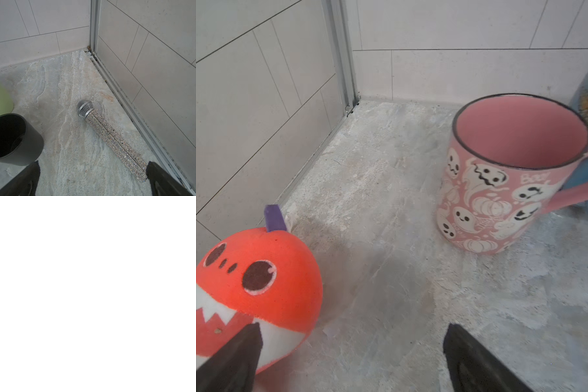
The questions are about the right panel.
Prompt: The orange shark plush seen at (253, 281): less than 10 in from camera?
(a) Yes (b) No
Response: (a) Yes

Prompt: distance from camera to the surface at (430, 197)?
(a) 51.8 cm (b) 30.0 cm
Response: (b) 30.0 cm

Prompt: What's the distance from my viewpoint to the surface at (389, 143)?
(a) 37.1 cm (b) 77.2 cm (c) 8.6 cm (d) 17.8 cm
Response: (a) 37.1 cm

